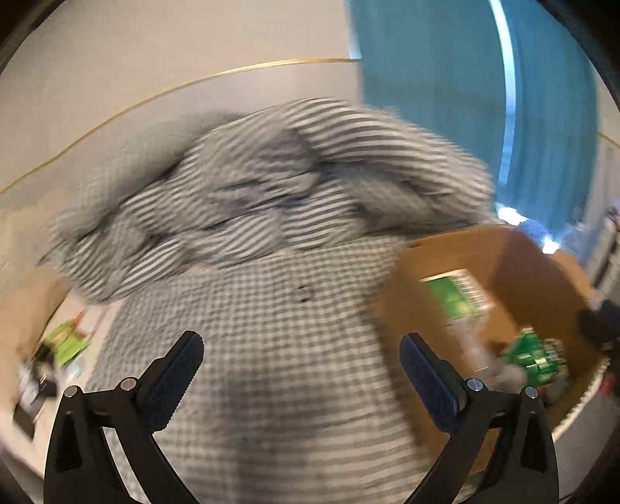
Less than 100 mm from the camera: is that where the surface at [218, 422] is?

nope

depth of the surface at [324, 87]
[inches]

Somewhere near 41.1 in.

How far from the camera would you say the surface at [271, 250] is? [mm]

559 mm, roughly.

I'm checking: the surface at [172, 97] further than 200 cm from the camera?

nope

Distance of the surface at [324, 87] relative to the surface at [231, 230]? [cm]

They're about 106.7 cm apart.

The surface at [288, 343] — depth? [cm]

About 37.3 cm.

